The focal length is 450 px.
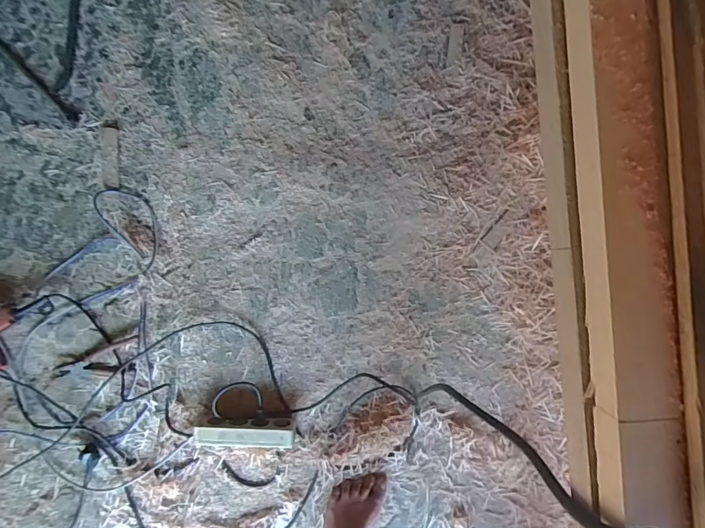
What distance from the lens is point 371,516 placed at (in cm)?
94.9

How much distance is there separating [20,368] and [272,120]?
2.447 ft

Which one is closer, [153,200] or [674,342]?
[674,342]

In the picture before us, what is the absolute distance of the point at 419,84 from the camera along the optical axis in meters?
0.933

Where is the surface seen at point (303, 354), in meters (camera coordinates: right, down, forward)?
(-0.105, 0.193, 0.951)

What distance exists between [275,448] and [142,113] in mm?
749

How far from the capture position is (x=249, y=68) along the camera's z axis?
36.56 inches

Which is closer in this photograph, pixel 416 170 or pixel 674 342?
pixel 674 342

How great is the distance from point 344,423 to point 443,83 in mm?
745

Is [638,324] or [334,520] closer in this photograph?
[638,324]

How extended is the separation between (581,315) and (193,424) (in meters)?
0.914

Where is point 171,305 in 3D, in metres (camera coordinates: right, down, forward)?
(-0.377, 0.087, 0.933)

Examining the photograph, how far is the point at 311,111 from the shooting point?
3.095 ft

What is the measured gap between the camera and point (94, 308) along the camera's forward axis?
935mm

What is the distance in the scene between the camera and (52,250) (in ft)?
3.090

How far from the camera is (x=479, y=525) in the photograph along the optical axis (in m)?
0.951

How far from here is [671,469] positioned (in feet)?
0.607

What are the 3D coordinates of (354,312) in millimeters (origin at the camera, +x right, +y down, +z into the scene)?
(5, 104, 955)

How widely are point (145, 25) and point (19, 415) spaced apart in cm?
84.7

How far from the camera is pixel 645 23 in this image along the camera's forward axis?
18.1 centimetres

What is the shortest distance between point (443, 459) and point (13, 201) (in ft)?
3.486
